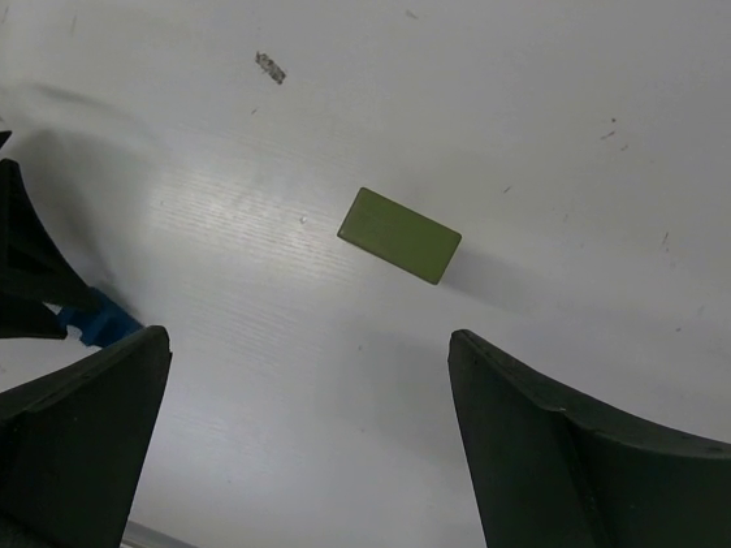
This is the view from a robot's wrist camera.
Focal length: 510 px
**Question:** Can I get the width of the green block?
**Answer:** 2.9 centimeters

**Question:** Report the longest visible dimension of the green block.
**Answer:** 5.8 centimeters

